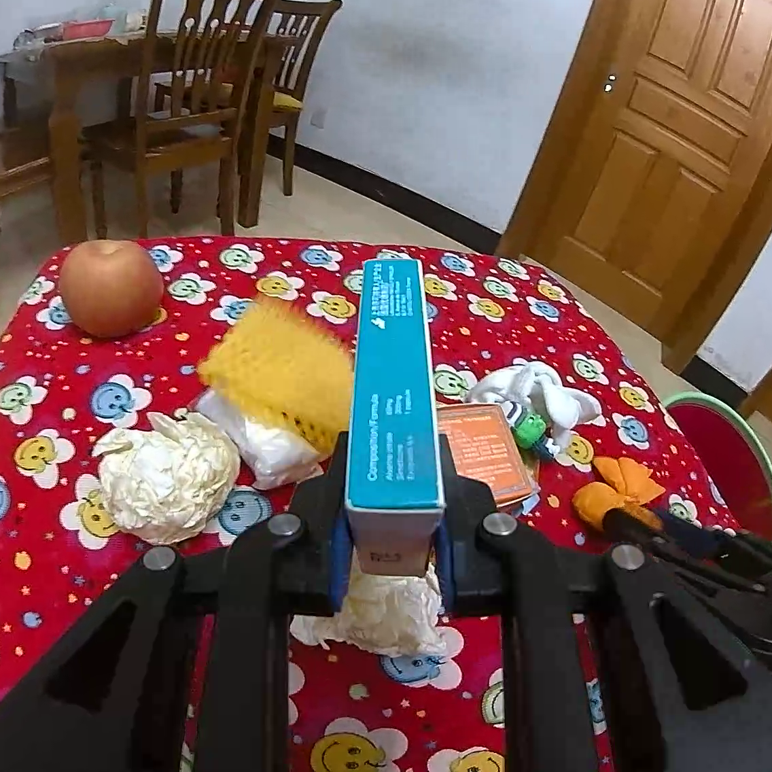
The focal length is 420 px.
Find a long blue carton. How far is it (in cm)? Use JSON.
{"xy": [393, 463], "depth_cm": 8.1}
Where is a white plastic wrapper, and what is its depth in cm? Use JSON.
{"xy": [166, 478], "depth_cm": 13.8}
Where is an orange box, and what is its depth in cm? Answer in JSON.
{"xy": [476, 429], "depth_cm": 17.8}
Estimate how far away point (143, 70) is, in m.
0.702
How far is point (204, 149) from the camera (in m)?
1.031
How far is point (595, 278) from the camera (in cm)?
177.4
